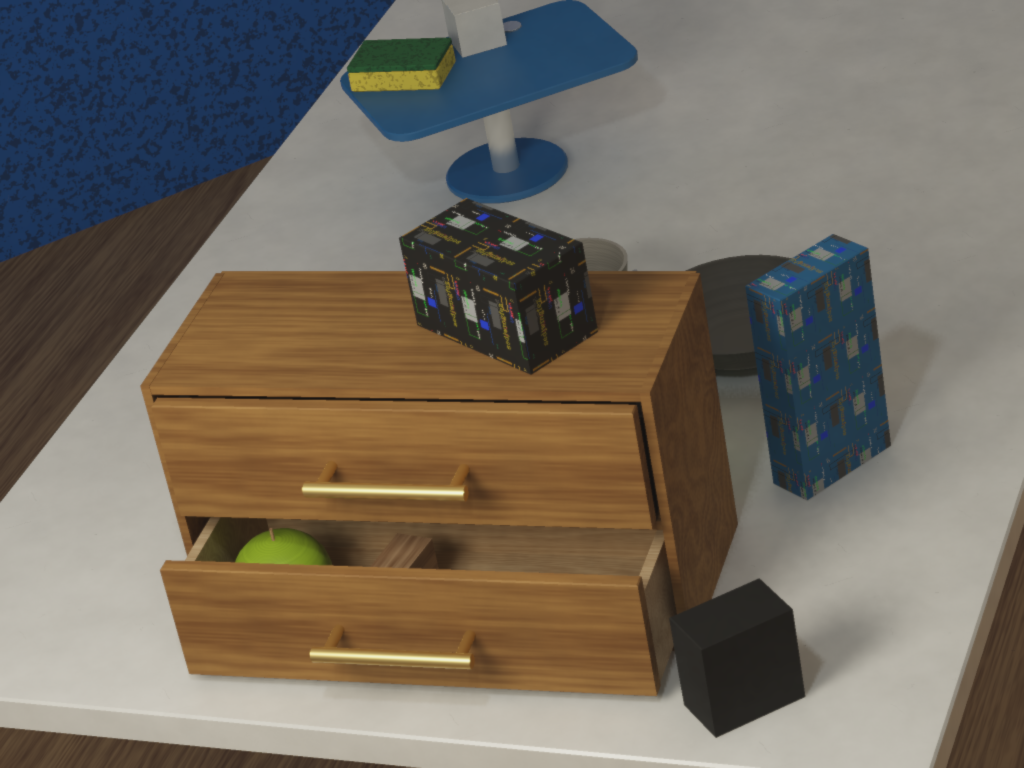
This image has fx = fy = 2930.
The point at (362, 576) appears at a camera distance of 207 centimeters.
The nearer to the camera, of the box @ (499, 285) and the cube @ (474, 25), is the box.
The estimated depth of the point at (612, 490) from the camera is 203 centimeters.
Of the point at (9, 359) and the point at (124, 505), the lower depth value goes to the point at (124, 505).
Between the point at (558, 95) and the point at (26, 232), the one lying at greater depth is the point at (26, 232).
Straight-line distance, the cube @ (474, 25) to the box @ (499, 285): 76 centimeters.
The direct distance between the point at (171, 382) and the point at (612, 490) works out to 33 centimeters.
The distance from the camera to the point at (171, 382) is 210 centimeters.
